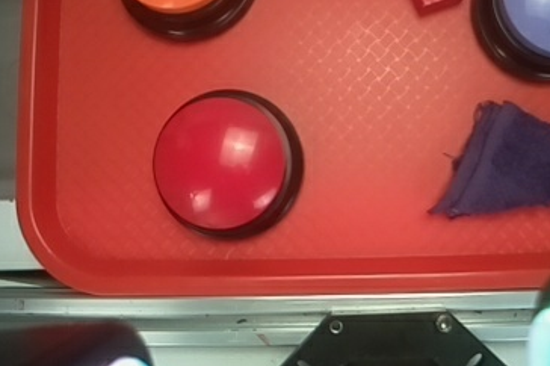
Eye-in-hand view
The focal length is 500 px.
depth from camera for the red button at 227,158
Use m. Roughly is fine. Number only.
0.26
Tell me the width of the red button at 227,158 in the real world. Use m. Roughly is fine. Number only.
0.08
